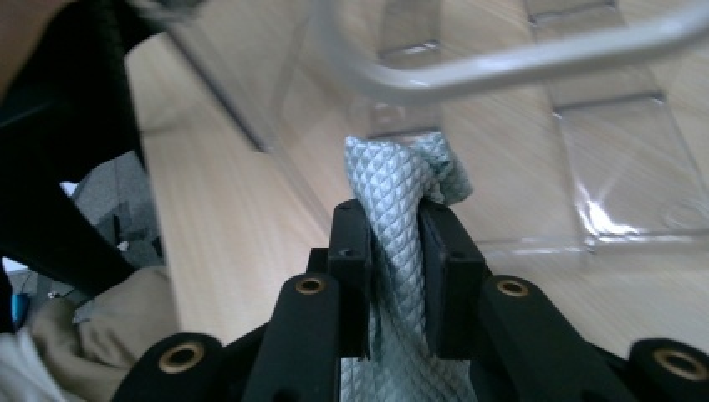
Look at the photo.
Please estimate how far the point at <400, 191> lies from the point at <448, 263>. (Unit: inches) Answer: Around 0.9 in
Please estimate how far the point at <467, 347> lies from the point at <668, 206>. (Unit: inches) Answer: Around 5.0 in
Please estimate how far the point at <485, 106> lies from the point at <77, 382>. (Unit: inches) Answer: Around 13.0 in
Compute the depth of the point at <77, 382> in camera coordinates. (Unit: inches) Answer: Around 10.1 in
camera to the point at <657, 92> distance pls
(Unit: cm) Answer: Around 17.5 cm
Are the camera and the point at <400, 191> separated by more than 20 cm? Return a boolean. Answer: False
